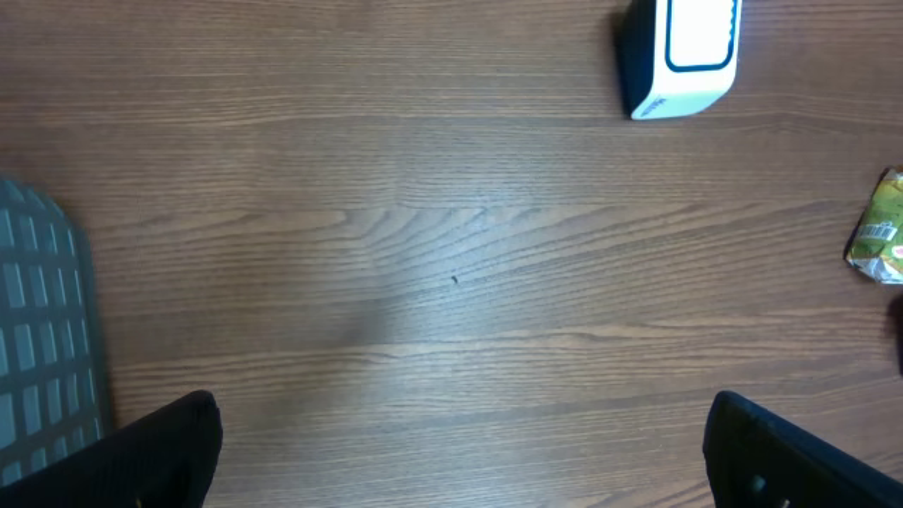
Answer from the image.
the grey gridded plastic basket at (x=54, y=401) left-right relation to gripper:
Left
